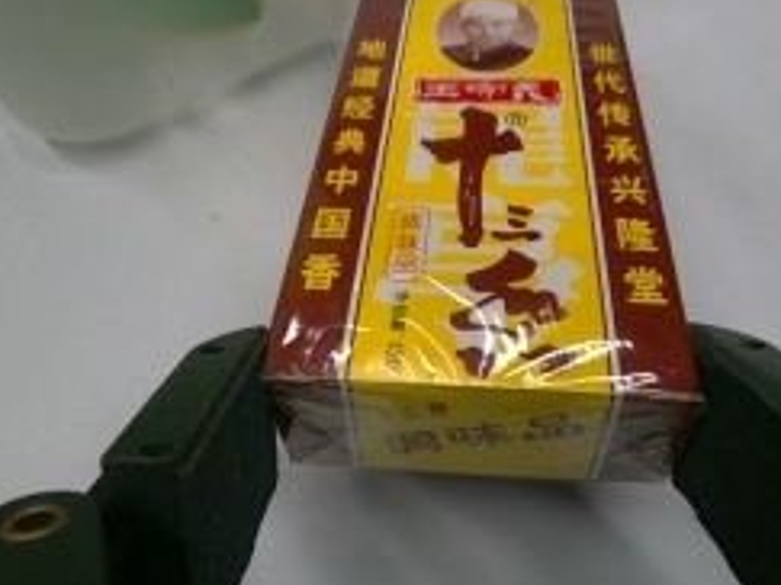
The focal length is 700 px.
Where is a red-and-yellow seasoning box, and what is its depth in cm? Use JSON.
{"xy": [480, 348], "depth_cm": 8.4}
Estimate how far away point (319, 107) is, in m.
0.18
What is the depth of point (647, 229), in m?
0.09
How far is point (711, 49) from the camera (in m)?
0.19
